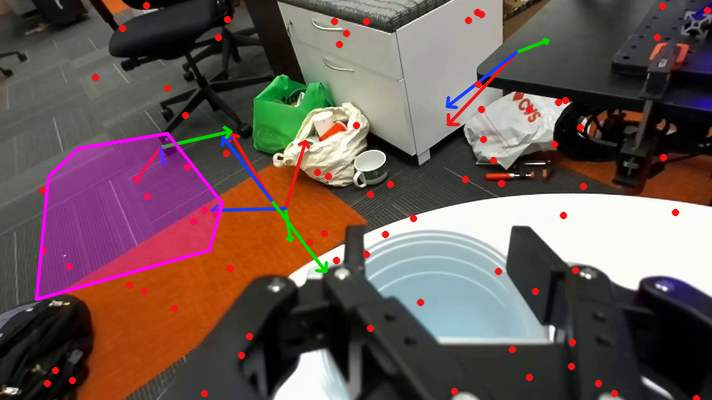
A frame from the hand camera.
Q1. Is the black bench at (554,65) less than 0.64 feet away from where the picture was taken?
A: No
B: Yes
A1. A: No

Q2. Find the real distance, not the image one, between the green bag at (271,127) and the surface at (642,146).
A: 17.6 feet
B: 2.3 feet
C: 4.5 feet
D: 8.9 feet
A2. C: 4.5 feet

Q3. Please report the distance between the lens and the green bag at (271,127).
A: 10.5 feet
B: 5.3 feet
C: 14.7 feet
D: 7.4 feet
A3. B: 5.3 feet

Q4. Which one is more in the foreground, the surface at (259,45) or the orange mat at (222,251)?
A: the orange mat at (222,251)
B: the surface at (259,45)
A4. A: the orange mat at (222,251)

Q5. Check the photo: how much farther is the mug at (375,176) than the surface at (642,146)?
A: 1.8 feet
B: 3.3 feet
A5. B: 3.3 feet

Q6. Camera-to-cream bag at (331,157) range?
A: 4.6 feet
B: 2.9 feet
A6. A: 4.6 feet

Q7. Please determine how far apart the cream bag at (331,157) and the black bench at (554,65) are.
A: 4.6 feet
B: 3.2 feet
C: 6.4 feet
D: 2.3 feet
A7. B: 3.2 feet

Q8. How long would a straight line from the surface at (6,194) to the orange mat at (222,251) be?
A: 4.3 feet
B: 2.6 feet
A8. A: 4.3 feet

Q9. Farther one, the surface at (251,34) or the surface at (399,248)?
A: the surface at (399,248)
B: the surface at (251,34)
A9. B: the surface at (251,34)

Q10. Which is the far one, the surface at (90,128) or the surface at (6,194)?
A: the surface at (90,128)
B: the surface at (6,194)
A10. A: the surface at (90,128)

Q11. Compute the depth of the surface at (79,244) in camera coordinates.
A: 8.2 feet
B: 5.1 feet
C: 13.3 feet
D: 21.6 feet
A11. B: 5.1 feet

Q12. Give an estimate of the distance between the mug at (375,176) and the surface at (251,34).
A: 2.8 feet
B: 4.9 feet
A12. B: 4.9 feet

